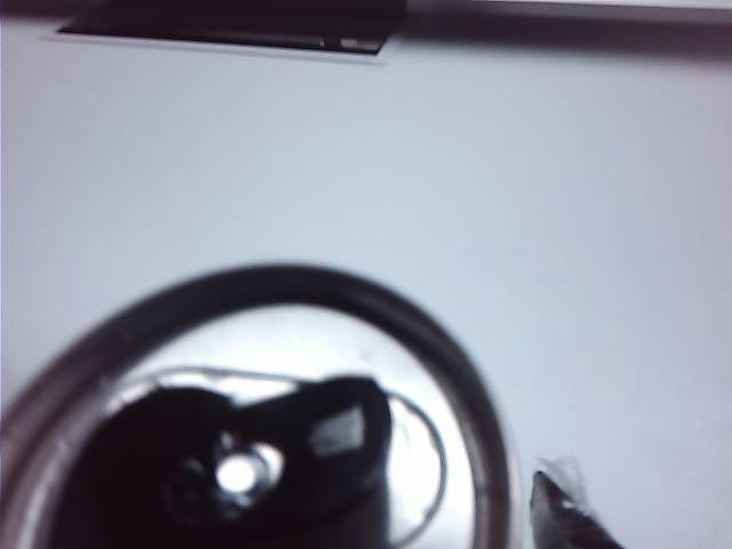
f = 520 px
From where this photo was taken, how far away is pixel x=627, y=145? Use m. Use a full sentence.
In this image, the depth of pixel x=627, y=145 is roughly 0.328 metres.
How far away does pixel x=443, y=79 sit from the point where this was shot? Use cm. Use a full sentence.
The depth of pixel x=443, y=79 is 41.1 centimetres.
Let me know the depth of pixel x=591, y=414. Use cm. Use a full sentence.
The distance between the lens and pixel x=591, y=414 is 20.4 centimetres.
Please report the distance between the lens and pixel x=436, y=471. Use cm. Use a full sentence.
The distance between the lens and pixel x=436, y=471 is 19.2 centimetres.
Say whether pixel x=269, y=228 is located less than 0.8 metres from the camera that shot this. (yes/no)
yes
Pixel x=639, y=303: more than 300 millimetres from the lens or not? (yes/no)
no
